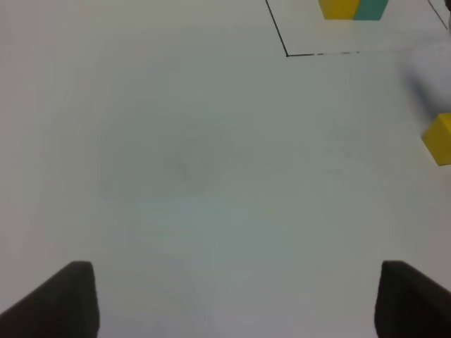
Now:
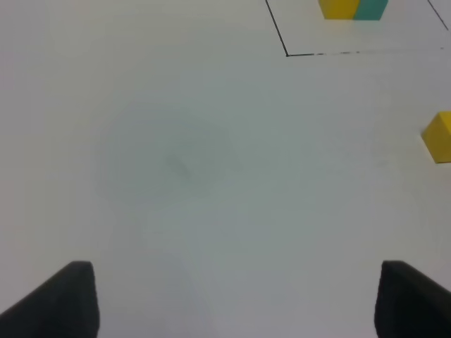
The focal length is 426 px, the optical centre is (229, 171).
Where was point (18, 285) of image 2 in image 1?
[17, 286]
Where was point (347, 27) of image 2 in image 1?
[347, 28]
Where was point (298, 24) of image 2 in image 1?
[298, 24]
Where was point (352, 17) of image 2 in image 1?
[352, 17]
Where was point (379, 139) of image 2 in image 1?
[379, 139]
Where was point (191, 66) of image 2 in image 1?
[191, 66]
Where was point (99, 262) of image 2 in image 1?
[99, 263]
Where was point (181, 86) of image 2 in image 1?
[181, 86]
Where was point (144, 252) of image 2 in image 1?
[144, 253]
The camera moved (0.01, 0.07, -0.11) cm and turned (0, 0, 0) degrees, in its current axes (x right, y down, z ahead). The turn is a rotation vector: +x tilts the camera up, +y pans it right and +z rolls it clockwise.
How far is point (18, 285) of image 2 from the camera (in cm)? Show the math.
Match in image 1: (17, 286)
Lens distortion: small
Corrected for the turn = (17, 286) rotated by (0, 0, 0) degrees = (17, 286)
Shift in x = 17 − 18 = -1 px, too small to triangulate
Depth by eye ≈ 33.1 cm
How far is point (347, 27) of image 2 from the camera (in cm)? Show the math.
Match in image 1: (347, 28)
Lens distortion: small
Corrected for the turn = (347, 28) rotated by (0, 0, 0) degrees = (347, 28)
Shift in y = 28 − 27 = 1 px, too small to triangulate
Depth by eye ≈ 55.1 cm
